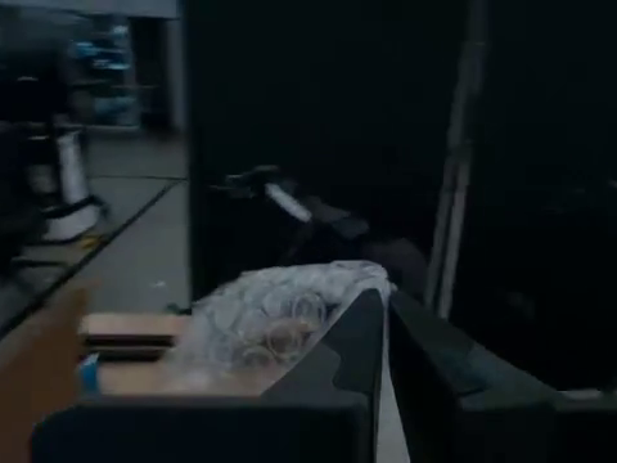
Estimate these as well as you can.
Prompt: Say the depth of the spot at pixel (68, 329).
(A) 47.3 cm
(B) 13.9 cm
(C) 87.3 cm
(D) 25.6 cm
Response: (A) 47.3 cm

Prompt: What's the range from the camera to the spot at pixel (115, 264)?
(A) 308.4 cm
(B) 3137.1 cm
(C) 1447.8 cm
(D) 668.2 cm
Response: (A) 308.4 cm

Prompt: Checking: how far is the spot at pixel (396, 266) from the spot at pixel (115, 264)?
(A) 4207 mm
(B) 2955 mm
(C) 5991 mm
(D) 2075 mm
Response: (B) 2955 mm

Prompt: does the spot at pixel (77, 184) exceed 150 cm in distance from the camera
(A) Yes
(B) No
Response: (A) Yes

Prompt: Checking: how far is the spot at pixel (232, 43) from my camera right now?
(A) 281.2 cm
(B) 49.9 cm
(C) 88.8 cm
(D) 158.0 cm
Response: (C) 88.8 cm

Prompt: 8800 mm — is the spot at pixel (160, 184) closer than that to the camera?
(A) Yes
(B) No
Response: (A) Yes

